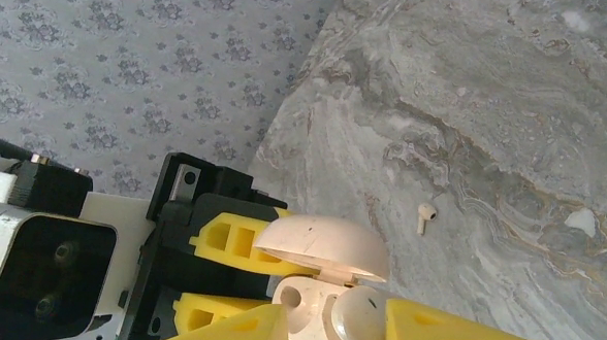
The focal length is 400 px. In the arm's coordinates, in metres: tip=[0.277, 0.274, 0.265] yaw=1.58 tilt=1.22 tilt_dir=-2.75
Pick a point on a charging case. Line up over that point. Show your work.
Charging case: at (349, 321)
Spot straight below the gripper: (371, 328)
Gap right in the picture ≈ -0.005 m
Gap up in the picture ≈ 0.002 m
Picture right, in the arm's axes = (cos(yaw), sin(yaw)) = (cos(1.58), sin(1.58)) = (-0.009, 1.000)
Picture up, in the arm's axes = (-sin(yaw), cos(yaw)) = (-1.000, -0.009)
Move = gap right × picture right + gap up × picture up = -0.005 × (-0.009, 1.000) + 0.002 × (-1.000, -0.009) = (-0.002, -0.005) m
Target = tip + move = (0.277, 0.274) + (-0.002, -0.005) = (0.275, 0.269) m
Length of the move = √((-0.002)² + (-0.005)²) = 0.005 m
Lined up already (within 0.02 m)? 0.005 < 0.02, so yes
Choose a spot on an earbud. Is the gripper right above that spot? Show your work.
Earbud: at (427, 213)
Spot straight below the gripper: (371, 328)
Gap right in the picture ≈ -0.115 m (measured in the arm's xy plane; from this camera angle, the point appears right of the landing spot)
Gap up in the picture ≈ 0.160 m
Picture right, in the arm's axes = (cos(yaw), sin(yaw)) = (cos(1.58), sin(1.58)) = (-0.009, 1.000)
Picture up, in the arm's axes = (-sin(yaw), cos(yaw)) = (-1.000, -0.009)
Move = gap right × picture right + gap up × picture up = -0.115 × (-0.009, 1.000) + 0.160 × (-1.000, -0.009) = (-0.159, -0.116) m
Target = tip + move = (0.277, 0.274) + (-0.159, -0.116) = (0.118, 0.158) m
Length of the move = √((-0.159)² + (-0.116)²) = 0.197 m
Lined up (within 0.02 m)? 0.197 ≥ 0.02, so no
